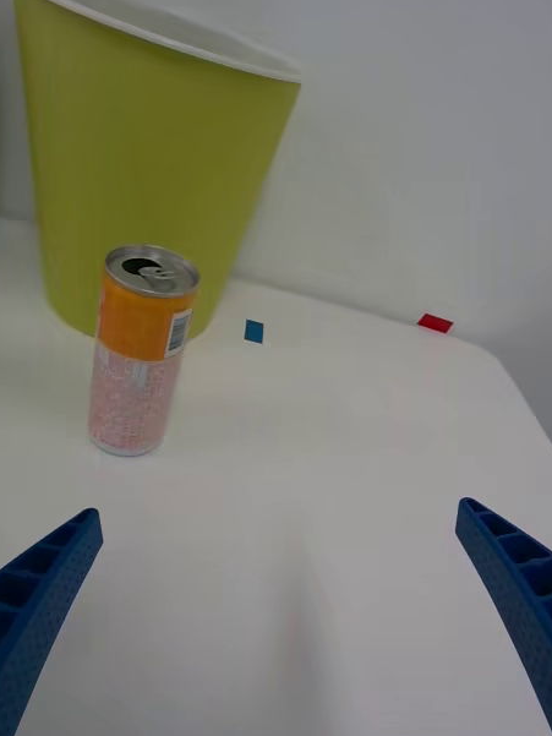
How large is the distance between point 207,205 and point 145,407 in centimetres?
15.7

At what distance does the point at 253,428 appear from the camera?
1.273ft

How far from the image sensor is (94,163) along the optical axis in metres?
0.316

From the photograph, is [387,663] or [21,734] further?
[387,663]

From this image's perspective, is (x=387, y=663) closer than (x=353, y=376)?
Yes

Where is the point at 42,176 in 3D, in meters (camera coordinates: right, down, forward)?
(-0.170, -0.138, 0.350)

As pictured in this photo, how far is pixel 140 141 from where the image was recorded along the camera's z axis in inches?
11.95

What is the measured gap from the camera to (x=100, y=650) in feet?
0.768

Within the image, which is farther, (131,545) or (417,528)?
(417,528)

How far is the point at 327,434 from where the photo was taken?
410 mm

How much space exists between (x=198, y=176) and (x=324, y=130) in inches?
7.86

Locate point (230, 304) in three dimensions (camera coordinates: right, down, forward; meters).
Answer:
(-0.049, -0.069, 0.524)

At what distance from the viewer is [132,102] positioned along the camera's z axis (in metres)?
0.286

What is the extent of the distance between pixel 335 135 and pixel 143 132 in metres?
0.240

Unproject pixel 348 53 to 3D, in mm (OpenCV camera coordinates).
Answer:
(65, -281, 431)

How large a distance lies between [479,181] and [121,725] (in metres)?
0.542

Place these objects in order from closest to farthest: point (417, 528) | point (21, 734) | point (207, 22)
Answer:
point (21, 734)
point (417, 528)
point (207, 22)

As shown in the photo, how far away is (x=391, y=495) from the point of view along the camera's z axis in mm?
378

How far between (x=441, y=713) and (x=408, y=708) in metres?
0.020

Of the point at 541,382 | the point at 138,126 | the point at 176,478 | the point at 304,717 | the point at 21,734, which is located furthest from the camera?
the point at 541,382

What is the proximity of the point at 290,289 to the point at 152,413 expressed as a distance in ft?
1.053

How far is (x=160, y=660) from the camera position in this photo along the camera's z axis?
0.783 feet

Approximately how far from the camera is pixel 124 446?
1.046ft
